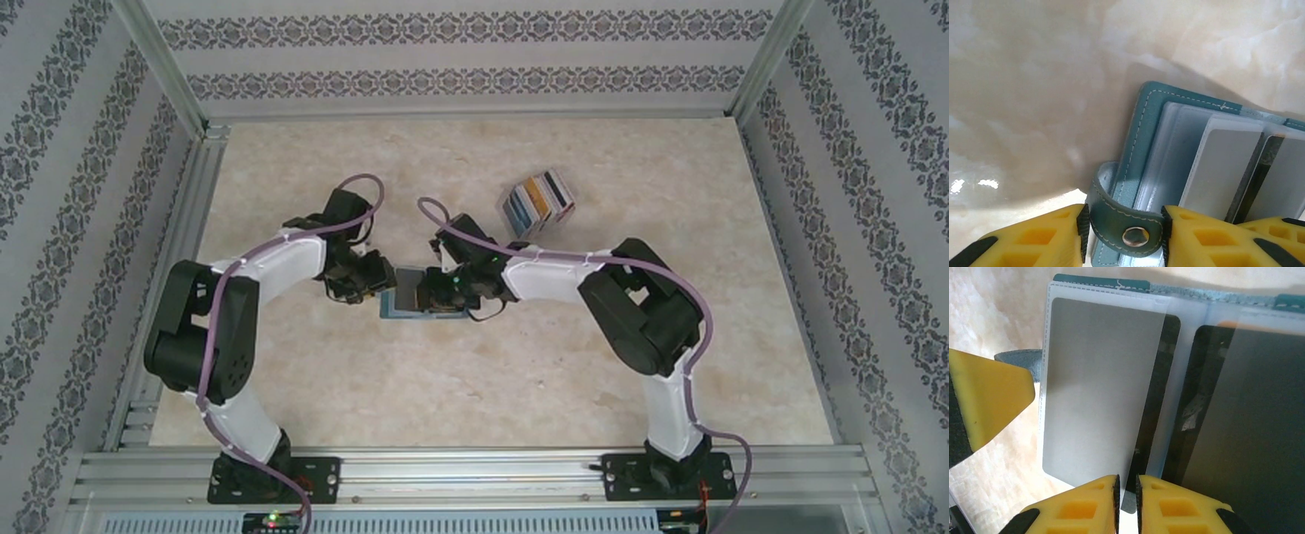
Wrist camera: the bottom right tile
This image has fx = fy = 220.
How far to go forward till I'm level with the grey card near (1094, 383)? Approx. 1.9 cm
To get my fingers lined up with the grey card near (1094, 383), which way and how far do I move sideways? Left 1.4 cm
